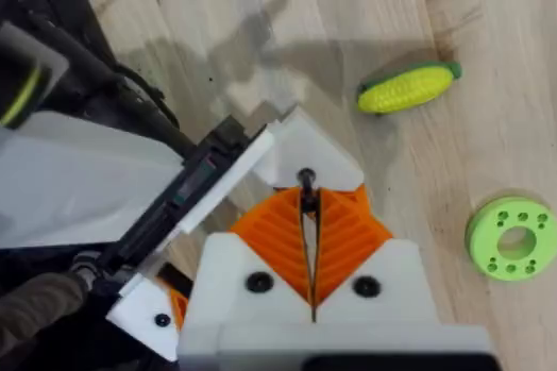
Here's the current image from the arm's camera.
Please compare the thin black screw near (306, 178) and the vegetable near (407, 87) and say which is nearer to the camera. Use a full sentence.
Of the two, the thin black screw near (306, 178) and the vegetable near (407, 87), the one nearest the camera is the thin black screw.
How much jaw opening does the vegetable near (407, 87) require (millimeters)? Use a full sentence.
Side to side, the width of the vegetable near (407, 87) is about 32 millimeters.
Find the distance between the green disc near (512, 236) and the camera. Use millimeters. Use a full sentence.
Seen from the camera, the green disc near (512, 236) lies at a depth of 408 millimeters.
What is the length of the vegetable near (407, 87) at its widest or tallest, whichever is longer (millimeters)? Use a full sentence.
In real life, the vegetable near (407, 87) is about 94 millimeters long.
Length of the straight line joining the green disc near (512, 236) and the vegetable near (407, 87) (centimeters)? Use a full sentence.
The green disc near (512, 236) and the vegetable near (407, 87) sit about 20.2 centimeters from each other.
